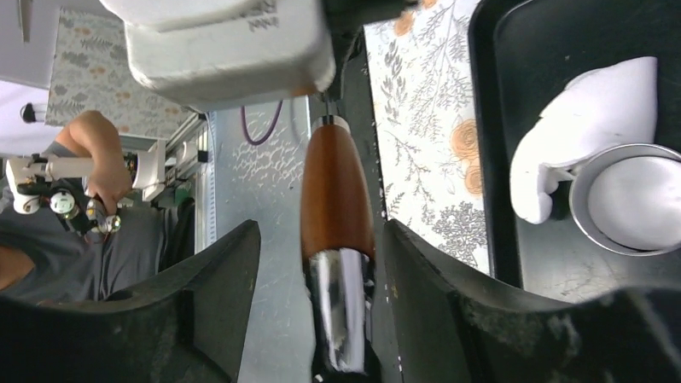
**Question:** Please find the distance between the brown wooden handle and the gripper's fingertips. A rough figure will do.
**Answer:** About 0.02 m.

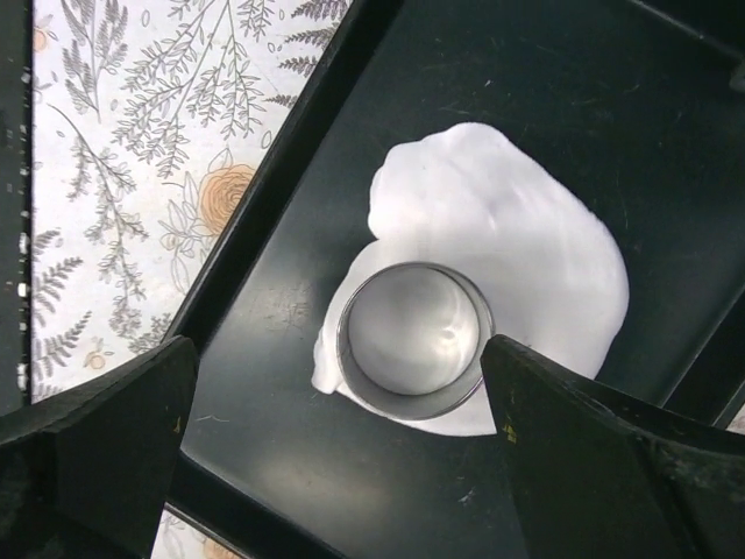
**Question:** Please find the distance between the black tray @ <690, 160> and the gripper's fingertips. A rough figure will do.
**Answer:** About 0.21 m.

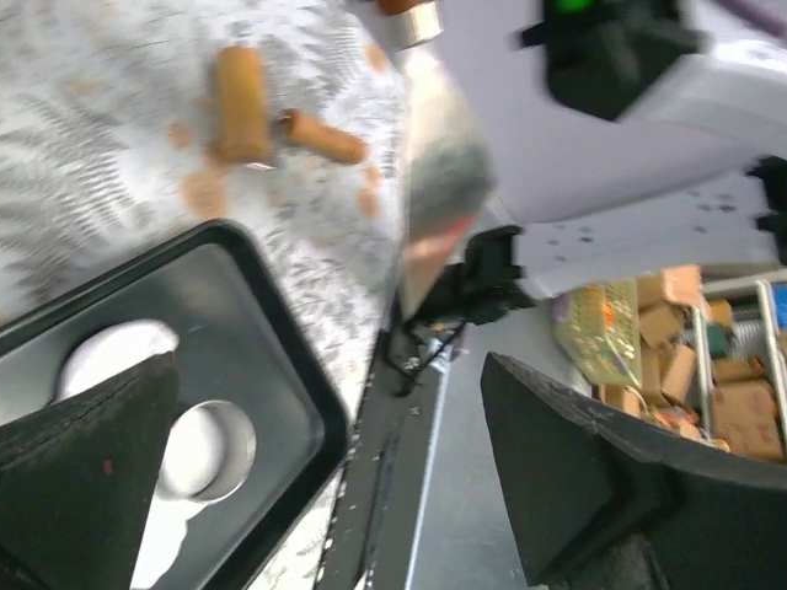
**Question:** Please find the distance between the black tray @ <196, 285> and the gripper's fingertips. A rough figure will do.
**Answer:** About 0.30 m.

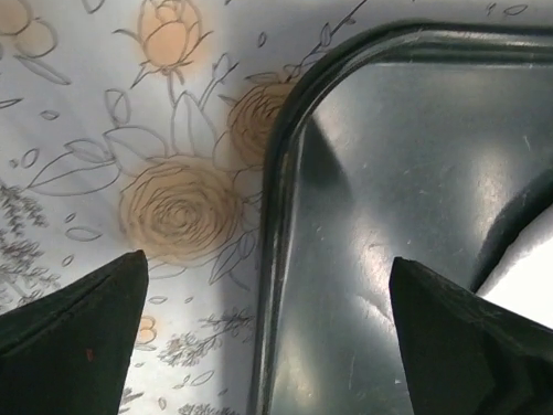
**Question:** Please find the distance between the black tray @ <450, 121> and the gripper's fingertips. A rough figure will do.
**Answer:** About 0.08 m.

